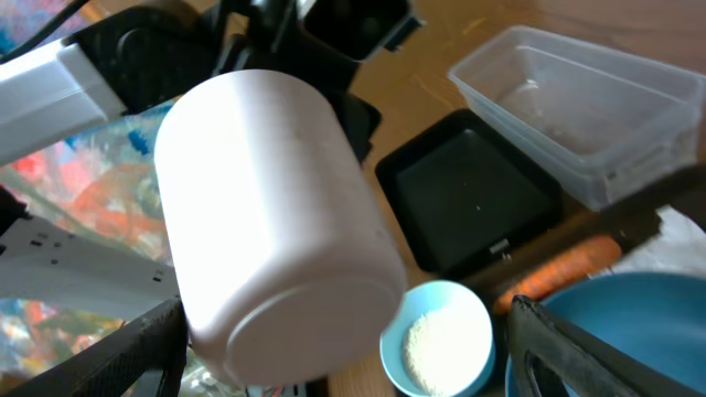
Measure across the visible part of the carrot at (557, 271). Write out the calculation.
Real size ≈ 12.4 cm
Edges: (497, 300), (617, 244)
Size in pixels = √((617 − 497)² + (300 − 244)²) = 132 px
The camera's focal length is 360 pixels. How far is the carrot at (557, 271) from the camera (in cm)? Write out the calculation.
Depth = focal length × real size ÷ size in pixels = 360 × 12.4 ÷ 132 = 33.8 cm
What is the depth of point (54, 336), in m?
1.079
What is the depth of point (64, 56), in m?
0.206
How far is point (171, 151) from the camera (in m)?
0.106
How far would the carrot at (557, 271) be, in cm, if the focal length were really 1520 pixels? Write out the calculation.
Depth = focal length × real size ÷ size in pixels = 1520 × 12.4 ÷ 132 = 142.8 cm
